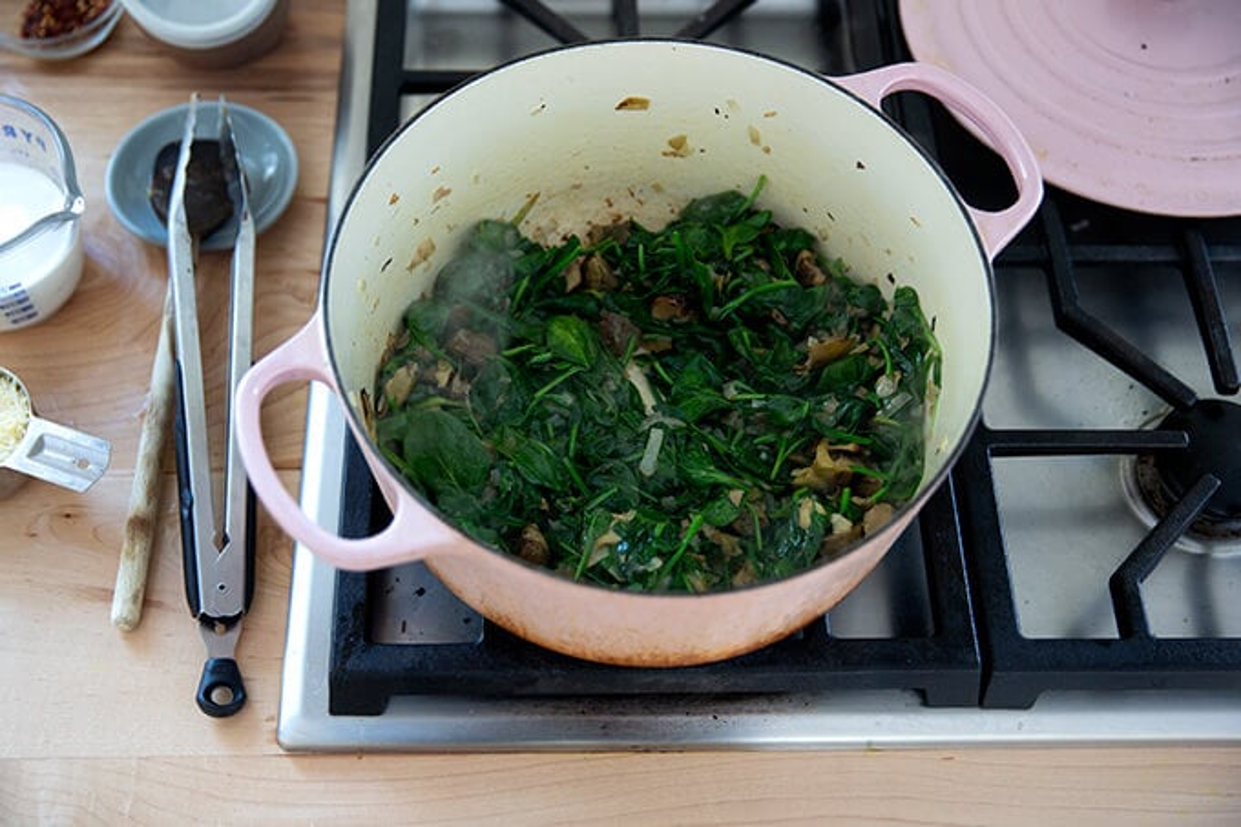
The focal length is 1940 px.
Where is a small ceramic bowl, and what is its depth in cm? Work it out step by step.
Pixel: (168, 128)
Edge pixels: (104, 181), (296, 157)
Span in pixels = √((296 − 104)² + (181 − 157)²) = 193 px
Actual span ≈ 9.1 cm
Distance from the camera = focal length × actual span / span in pixels = 1940 × 9.1 / 193 = 91.5 cm
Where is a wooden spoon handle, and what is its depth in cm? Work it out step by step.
Pixel: (145, 484)
Edge pixels: (126, 630), (170, 291)
Span in pixels = √((170 − 126)² + (630 − 291)²) = 342 px
Actual span ≈ 14.6 cm
Distance from the camera = focal length × actual span / span in pixels = 1940 × 14.6 / 342 = 82.8 cm
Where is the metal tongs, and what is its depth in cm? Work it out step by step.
Pixel: (196, 490)
Edge pixels: (196, 95), (218, 714)
Span in pixels = √((218 − 196)² + (714 − 95)²) = 619 px
Actual span ≈ 26.1 cm
Distance from the camera = focal length × actual span / span in pixels = 1940 × 26.1 / 619 = 81.8 cm
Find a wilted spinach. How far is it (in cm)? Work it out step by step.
Pixel: (661, 397)
Edge pixels: (376, 391), (924, 402)
Span in pixels = √((924 − 376)² + (402 − 391)²) = 548 px
Actual span ≈ 23.7 cm
Distance from the camera = focal length × actual span / span in pixels = 1940 × 23.7 / 548 = 83.9 cm
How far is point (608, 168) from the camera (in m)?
0.88
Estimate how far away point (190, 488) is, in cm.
82.3
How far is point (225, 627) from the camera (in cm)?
81.7
